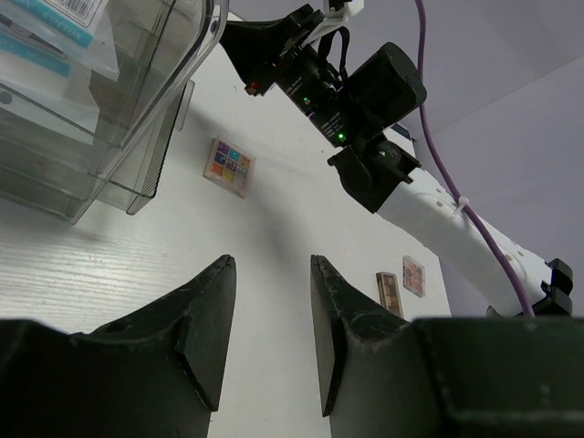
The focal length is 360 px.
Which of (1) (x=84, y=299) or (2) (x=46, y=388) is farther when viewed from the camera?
(1) (x=84, y=299)

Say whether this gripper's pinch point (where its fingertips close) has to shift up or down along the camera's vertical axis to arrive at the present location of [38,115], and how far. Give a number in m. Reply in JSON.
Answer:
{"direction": "up", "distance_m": 0.090}

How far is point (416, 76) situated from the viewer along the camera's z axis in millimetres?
363

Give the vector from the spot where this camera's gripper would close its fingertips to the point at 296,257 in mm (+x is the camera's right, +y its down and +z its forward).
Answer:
(22, 38, 410)

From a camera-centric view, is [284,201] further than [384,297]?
No

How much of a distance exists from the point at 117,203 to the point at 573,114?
3.051ft

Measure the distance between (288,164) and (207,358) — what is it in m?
0.539

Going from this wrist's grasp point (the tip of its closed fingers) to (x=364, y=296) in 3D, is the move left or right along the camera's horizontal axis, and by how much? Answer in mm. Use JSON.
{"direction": "right", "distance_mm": 27}

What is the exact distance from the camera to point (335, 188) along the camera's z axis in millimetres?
686

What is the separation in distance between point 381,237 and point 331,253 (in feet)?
0.557

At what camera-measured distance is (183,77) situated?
0.614ft

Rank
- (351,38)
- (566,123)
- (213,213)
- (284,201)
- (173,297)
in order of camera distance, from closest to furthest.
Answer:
(173,297) < (213,213) < (284,201) < (351,38) < (566,123)

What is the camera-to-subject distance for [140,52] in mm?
284

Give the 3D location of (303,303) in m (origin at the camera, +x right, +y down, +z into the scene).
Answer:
(0.027, 0.122, 0.539)

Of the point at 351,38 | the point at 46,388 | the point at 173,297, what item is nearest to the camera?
the point at 46,388

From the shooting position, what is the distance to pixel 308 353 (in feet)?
1.693

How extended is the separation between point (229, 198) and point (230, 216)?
0.028 metres

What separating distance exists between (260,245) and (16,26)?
0.361 m

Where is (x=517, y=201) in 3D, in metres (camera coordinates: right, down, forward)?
(0.541, -0.049, 0.824)

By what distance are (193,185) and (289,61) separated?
20.3 centimetres

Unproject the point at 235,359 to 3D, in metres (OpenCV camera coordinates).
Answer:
(-0.060, 0.168, 0.437)

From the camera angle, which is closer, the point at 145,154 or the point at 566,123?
the point at 145,154

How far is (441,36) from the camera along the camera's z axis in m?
0.720

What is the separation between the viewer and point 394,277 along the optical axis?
71.2 centimetres

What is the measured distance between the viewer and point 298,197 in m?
0.608

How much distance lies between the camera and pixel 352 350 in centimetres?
5.3

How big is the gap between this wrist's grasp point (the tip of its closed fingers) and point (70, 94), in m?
0.215
